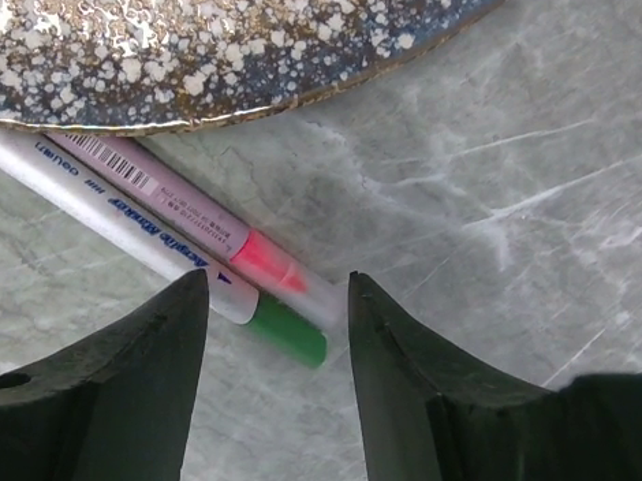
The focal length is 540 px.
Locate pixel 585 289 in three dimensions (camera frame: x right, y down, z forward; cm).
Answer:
(9.1, 1.7, 19.1)

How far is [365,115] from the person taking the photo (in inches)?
5.84

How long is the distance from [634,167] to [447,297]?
7.1 centimetres

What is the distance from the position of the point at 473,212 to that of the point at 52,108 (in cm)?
12.1

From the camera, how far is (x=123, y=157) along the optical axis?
0.13 m

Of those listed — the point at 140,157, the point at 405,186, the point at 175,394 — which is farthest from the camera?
the point at 405,186

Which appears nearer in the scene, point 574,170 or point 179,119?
point 179,119

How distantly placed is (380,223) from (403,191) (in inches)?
0.47

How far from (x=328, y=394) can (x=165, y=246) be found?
85 mm

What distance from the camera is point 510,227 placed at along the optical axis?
17.3cm

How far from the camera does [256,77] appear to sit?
12.0 centimetres

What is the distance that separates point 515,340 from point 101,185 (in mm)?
149

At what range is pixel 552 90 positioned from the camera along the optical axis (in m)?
0.15

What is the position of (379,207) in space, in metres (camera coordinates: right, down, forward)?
(0.017, -0.010, 0.162)

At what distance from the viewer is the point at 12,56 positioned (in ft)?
0.37

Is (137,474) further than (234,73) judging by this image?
No

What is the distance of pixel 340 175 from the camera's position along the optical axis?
0.16 m

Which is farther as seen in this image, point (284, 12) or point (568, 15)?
point (568, 15)

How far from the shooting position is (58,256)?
154 millimetres

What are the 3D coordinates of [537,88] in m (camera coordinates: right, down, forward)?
(0.061, -0.043, 0.152)

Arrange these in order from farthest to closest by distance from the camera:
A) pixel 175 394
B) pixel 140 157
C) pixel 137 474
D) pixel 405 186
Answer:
pixel 405 186 → pixel 140 157 → pixel 175 394 → pixel 137 474

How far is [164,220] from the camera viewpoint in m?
0.15
